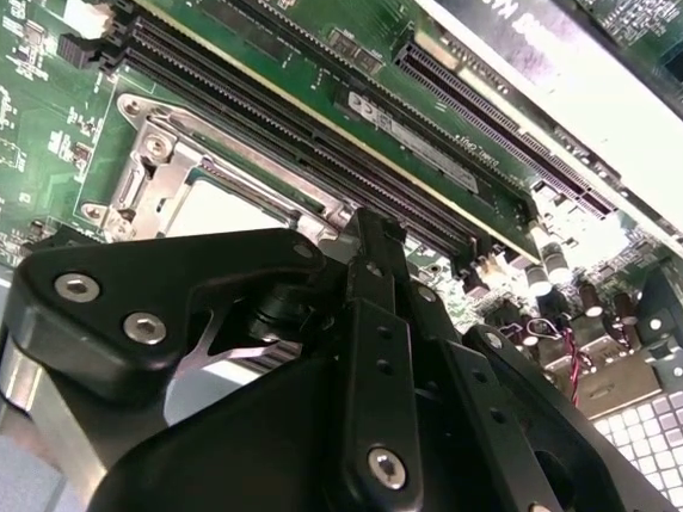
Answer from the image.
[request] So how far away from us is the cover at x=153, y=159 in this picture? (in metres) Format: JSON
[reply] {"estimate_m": 0.164}
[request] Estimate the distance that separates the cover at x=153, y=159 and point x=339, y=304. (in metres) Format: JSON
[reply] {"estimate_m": 0.096}
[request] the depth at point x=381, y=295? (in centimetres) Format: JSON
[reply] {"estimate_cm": 11.2}
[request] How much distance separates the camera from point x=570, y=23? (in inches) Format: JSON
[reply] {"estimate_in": 2.5}
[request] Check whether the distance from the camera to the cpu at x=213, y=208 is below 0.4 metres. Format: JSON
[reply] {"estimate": true}
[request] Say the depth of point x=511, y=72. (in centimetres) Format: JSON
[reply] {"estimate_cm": 6.8}
